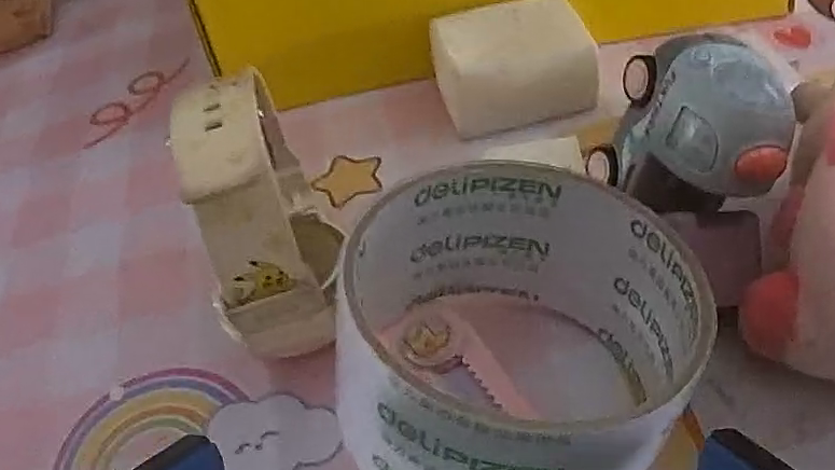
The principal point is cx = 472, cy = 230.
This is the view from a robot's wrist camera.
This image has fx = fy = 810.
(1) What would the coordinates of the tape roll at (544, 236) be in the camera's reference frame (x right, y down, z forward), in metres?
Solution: (0.021, -0.003, 0.209)
